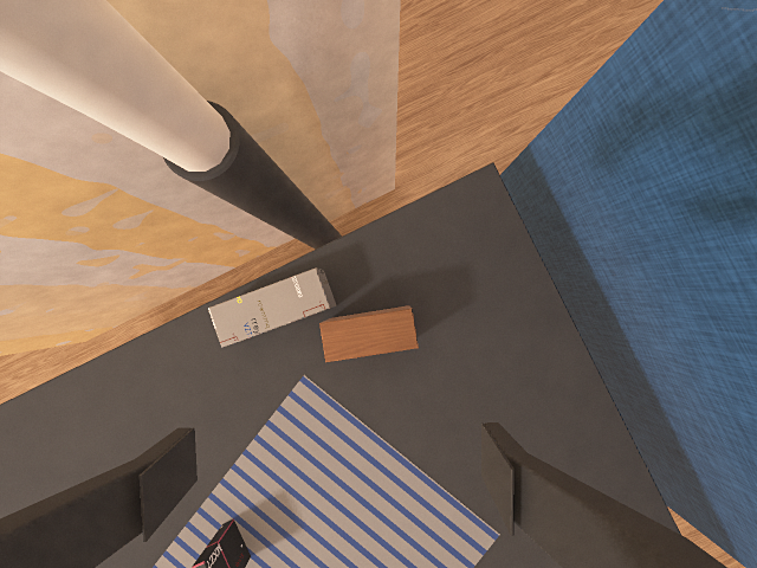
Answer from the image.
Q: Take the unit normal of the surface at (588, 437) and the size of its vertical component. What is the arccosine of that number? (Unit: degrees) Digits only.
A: 0
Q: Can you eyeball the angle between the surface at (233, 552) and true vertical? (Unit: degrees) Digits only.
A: 0
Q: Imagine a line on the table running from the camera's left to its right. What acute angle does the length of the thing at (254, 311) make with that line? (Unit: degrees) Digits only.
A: 20
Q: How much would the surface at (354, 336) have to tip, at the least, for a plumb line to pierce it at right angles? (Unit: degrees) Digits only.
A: 0
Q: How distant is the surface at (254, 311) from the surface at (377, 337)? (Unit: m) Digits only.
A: 0.129
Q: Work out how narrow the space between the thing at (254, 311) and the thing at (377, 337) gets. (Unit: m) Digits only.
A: 0.010
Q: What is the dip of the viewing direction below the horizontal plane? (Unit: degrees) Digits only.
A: 87
